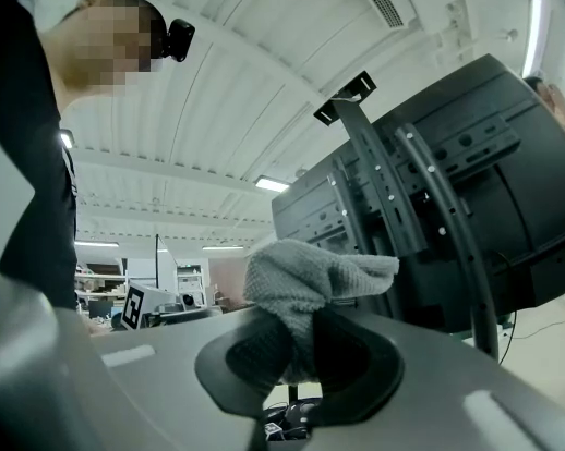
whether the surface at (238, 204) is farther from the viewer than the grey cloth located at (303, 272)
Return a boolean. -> True
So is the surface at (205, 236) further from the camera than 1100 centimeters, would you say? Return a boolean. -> False
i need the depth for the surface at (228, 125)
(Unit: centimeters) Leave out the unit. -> 165.4
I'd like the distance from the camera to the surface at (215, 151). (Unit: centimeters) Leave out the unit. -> 198.5
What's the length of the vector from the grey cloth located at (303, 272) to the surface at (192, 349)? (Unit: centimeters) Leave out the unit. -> 6.3
